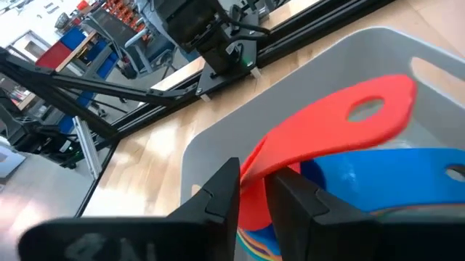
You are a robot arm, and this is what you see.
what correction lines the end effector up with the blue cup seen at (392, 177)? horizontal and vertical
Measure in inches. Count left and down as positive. [-3, +0]
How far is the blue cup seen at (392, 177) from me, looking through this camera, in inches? 5
